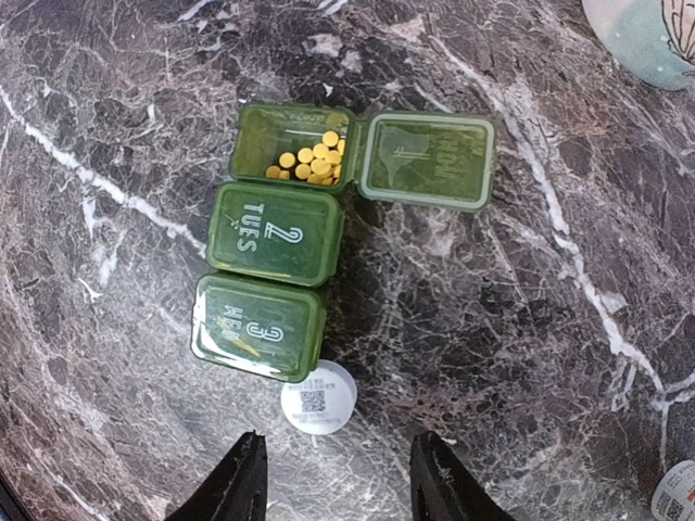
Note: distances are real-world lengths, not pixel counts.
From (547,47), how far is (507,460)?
171mm

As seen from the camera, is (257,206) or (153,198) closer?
(257,206)

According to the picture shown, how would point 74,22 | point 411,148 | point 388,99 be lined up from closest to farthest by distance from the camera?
point 411,148
point 388,99
point 74,22

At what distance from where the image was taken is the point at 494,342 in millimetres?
124

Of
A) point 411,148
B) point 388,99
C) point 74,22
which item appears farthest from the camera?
point 74,22

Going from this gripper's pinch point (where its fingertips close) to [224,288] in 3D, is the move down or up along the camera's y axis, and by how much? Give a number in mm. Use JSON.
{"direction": "up", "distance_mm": 44}

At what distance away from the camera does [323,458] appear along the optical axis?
0.428ft

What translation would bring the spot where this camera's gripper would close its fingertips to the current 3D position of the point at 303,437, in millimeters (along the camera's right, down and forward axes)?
(-13, 16, 38)

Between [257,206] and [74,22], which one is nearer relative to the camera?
[257,206]

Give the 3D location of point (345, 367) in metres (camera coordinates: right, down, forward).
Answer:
(0.003, 0.038, 0.131)

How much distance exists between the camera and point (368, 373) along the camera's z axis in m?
0.130

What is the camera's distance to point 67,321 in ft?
0.486

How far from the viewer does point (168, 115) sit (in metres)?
0.144

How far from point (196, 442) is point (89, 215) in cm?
11.4

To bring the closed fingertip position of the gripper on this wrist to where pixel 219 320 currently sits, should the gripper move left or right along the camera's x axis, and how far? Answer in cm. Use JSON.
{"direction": "left", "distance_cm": 3.6}

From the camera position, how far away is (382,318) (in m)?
0.130

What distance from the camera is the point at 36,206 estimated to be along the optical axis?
15.4 cm

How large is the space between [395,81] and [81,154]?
0.152 metres

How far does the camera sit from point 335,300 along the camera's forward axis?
0.433 feet

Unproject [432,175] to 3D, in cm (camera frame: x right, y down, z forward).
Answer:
(2.7, -2.5, 10.3)

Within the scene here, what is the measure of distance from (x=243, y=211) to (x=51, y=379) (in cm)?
14.9

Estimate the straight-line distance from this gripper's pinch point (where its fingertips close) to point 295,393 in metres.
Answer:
0.032

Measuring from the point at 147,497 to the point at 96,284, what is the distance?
106 mm

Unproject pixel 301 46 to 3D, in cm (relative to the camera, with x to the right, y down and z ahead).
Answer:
(-1.5, -9.0, 13.7)

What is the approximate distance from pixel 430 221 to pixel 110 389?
157mm

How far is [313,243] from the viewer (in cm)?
10.9

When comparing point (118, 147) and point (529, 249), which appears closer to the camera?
point (529, 249)
